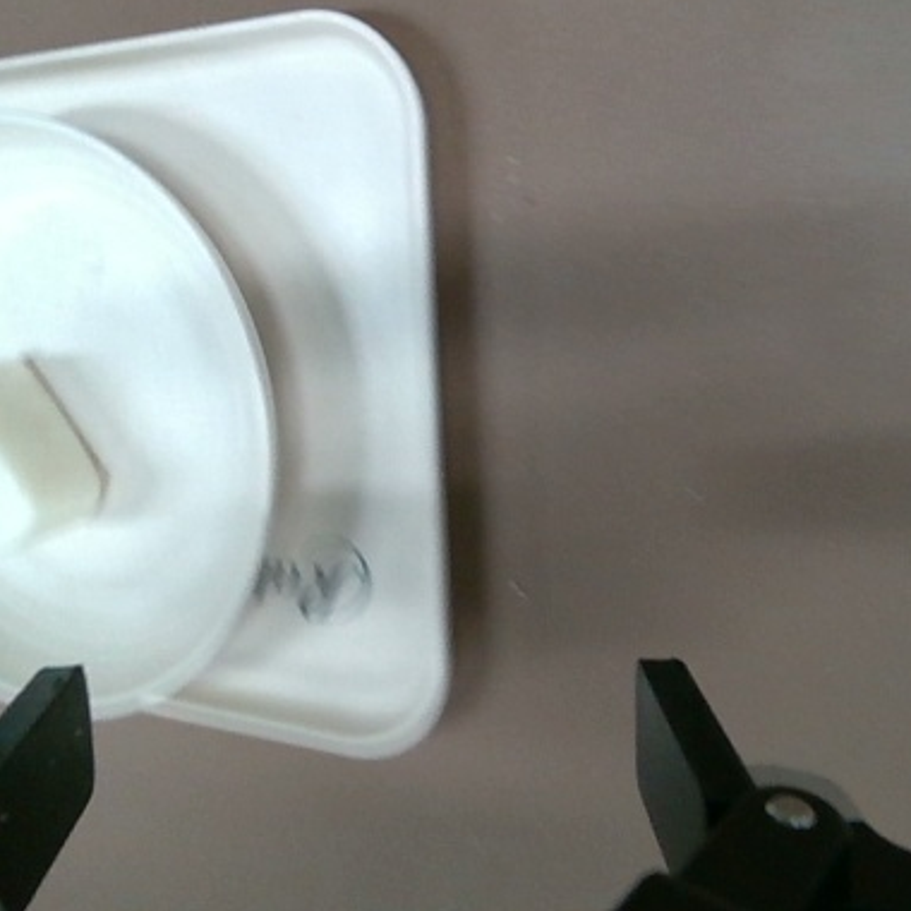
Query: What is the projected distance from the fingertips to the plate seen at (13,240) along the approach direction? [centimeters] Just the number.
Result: 16.1
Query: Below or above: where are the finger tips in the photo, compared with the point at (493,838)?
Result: above
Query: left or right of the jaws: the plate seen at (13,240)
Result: left
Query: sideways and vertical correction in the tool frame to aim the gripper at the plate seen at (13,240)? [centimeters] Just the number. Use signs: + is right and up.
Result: (-12.8, 7.6)
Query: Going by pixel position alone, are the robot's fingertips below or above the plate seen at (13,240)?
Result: below
